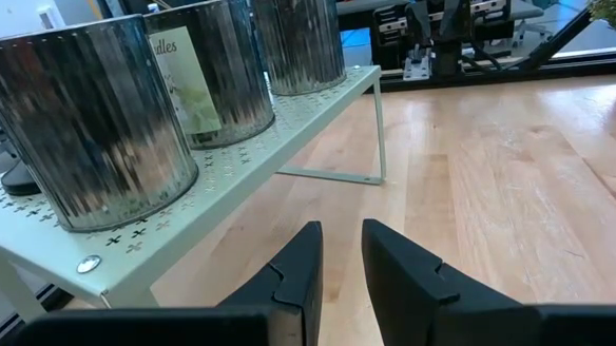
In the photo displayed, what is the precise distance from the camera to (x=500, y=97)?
22.78 inches

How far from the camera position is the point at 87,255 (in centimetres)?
14.1

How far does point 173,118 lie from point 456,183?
0.32 meters

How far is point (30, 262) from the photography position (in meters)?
0.15

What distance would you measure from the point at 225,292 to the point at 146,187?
0.17 m

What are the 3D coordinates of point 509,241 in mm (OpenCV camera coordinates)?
(174, 59, 292)

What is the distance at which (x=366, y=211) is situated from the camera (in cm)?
36.5

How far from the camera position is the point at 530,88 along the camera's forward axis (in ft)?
1.95

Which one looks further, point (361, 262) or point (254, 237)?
point (254, 237)

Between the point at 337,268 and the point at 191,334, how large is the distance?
27.5 cm

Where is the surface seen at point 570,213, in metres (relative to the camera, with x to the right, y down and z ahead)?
(0.238, 0.037, 0.308)

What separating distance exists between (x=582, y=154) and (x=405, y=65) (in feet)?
1.50

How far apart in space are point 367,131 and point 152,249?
451 mm

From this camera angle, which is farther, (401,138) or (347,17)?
(347,17)

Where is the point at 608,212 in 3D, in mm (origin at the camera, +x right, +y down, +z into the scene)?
(267, 35, 301)

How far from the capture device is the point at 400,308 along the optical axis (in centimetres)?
7.4

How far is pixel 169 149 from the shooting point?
17.0 centimetres

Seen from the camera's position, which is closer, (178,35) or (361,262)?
(178,35)

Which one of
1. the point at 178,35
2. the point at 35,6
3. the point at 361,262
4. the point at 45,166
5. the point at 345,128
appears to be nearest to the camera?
the point at 45,166

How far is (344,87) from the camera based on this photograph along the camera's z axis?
308 millimetres

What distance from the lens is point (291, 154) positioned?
0.725ft

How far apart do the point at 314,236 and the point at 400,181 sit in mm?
331

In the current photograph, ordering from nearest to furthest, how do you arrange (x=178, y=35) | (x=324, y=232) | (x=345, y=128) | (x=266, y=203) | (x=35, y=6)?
(x=178, y=35)
(x=324, y=232)
(x=266, y=203)
(x=345, y=128)
(x=35, y=6)
